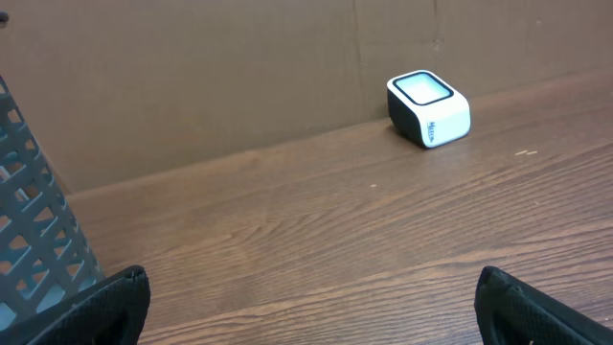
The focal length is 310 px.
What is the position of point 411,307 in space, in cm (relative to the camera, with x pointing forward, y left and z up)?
(26.5, -8.8, -11.4)

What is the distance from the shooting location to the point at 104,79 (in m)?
0.555

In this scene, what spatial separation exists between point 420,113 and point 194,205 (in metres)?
0.374

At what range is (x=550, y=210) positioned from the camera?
32.6 centimetres

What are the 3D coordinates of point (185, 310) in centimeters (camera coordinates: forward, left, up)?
(31.1, 12.4, -13.7)

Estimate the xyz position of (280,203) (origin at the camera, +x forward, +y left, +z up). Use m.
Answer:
(0.439, 0.040, -0.042)

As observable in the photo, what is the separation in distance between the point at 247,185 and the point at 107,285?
1.408 feet

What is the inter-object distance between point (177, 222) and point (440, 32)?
557 mm

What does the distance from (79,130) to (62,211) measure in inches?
16.81

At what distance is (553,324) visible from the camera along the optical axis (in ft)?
0.205

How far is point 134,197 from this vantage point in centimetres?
54.7

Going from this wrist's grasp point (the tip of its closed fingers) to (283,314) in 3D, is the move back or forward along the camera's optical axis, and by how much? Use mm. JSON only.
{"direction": "forward", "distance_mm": 188}

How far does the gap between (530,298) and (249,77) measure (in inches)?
22.39

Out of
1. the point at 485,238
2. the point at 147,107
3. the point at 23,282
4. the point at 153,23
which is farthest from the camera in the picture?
the point at 147,107

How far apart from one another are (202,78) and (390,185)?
38.8cm

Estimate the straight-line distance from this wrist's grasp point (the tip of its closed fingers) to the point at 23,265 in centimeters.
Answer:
22.0

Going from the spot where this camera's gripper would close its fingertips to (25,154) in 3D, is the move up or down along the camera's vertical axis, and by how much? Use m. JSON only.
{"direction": "up", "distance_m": 0.048}

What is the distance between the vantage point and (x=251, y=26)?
535 millimetres

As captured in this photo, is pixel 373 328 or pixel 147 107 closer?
pixel 373 328

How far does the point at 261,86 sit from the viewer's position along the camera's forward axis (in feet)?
1.919

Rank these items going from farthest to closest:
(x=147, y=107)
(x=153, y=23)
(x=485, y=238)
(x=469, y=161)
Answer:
1. (x=147, y=107)
2. (x=153, y=23)
3. (x=469, y=161)
4. (x=485, y=238)

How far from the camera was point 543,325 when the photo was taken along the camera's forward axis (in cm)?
6.4

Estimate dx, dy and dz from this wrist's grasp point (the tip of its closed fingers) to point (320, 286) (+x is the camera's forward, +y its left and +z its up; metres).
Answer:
(0.208, -0.013, -0.076)

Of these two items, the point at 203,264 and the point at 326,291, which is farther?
the point at 203,264

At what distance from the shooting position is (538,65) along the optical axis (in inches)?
24.17

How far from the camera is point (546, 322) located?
0.064m

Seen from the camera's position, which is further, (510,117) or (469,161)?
(510,117)
